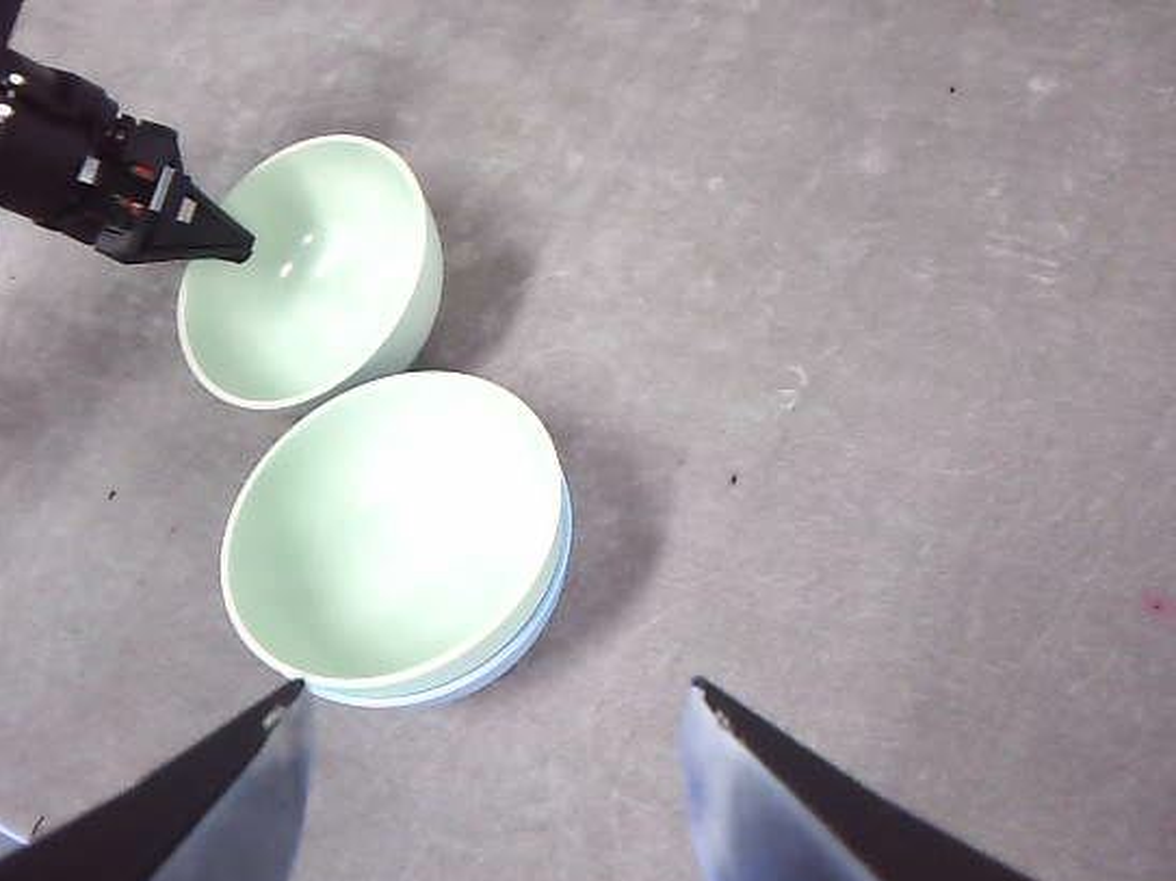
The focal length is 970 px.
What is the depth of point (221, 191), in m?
0.57
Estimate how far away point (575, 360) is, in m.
0.46
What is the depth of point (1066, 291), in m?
0.42
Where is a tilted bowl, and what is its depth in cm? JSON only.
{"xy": [321, 260], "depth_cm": 50.4}
